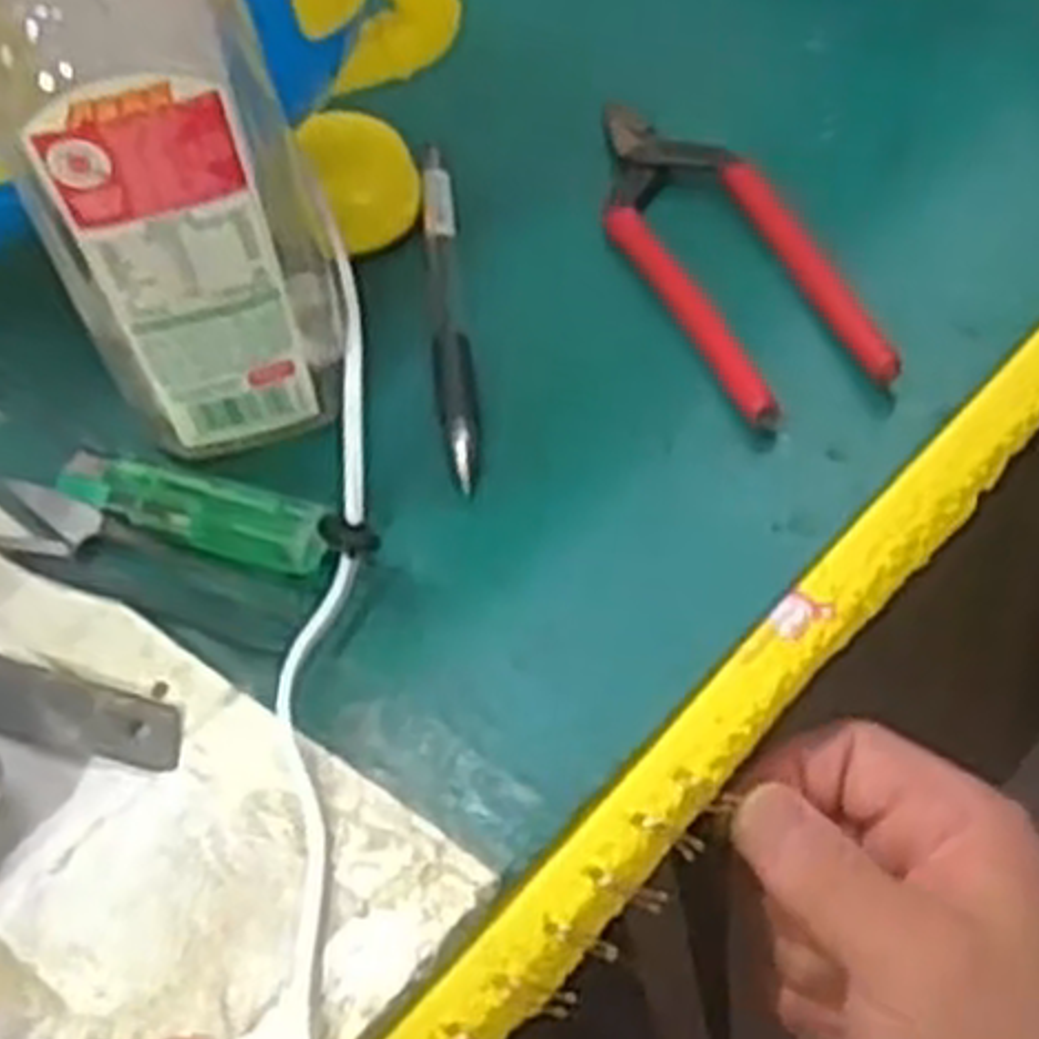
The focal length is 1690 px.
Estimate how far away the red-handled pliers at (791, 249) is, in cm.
47.9
